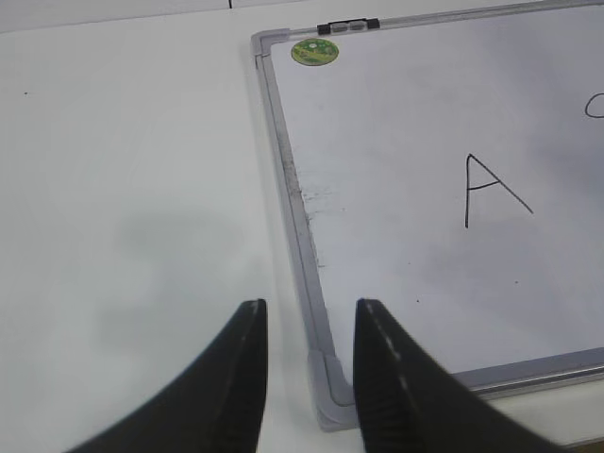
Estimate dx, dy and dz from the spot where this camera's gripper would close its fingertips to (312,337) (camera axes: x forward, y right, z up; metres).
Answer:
(0.204, 0.005, -0.053)

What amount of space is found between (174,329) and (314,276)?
11.1cm

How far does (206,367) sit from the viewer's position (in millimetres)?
84

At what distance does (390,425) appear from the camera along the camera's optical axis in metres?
0.080

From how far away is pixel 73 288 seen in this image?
1.202 feet

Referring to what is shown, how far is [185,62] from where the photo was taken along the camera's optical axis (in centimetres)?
55.2

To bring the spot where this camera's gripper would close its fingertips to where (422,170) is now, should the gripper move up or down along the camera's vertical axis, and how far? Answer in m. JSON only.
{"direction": "up", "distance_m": 0.072}

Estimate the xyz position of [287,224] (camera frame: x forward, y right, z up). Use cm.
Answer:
(39.1, -1.2, -1.1)

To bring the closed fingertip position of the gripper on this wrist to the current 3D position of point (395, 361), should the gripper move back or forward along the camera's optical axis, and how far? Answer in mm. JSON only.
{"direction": "back", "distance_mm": 34}

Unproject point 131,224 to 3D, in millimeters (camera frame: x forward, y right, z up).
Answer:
(404, -148, -11)

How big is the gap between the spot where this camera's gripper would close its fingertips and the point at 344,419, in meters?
0.192

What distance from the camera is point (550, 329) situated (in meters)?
0.323

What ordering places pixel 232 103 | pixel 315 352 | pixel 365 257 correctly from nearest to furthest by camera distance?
1. pixel 315 352
2. pixel 365 257
3. pixel 232 103

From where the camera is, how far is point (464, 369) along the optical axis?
308 millimetres

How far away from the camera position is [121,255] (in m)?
0.384

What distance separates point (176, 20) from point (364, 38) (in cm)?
24.9

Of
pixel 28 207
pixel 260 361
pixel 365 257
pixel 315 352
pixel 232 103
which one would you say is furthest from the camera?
pixel 232 103

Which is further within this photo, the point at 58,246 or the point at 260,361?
the point at 58,246

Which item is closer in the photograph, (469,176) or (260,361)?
(260,361)

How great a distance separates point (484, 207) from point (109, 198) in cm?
32.9

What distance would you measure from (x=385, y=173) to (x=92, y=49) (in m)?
0.402

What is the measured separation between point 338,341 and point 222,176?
19.5cm

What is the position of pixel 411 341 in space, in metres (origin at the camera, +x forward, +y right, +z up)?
(0.095, 0.022, -0.026)

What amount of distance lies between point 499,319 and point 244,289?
0.186 meters

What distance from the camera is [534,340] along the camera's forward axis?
1.047 feet

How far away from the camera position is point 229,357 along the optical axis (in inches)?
3.45
